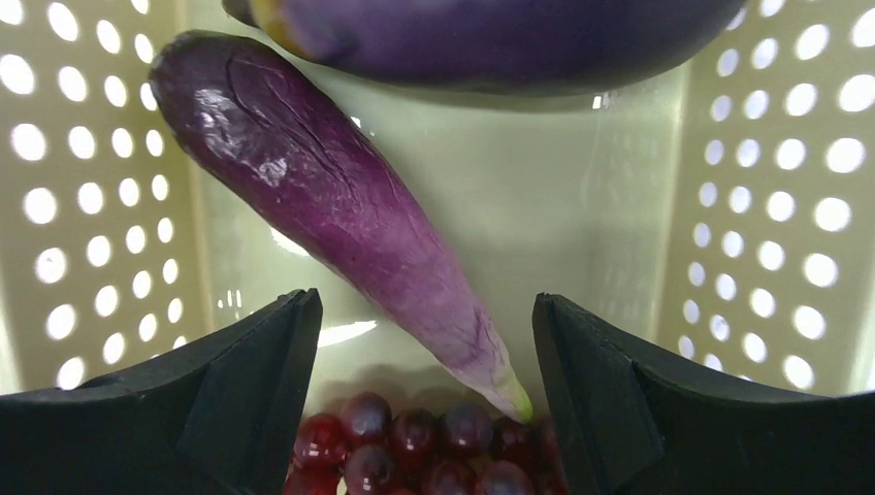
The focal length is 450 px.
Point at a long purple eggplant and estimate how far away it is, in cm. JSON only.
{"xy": [259, 126], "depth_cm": 12.8}
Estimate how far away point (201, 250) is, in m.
0.176
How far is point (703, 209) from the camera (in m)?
0.166
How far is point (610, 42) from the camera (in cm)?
11.0
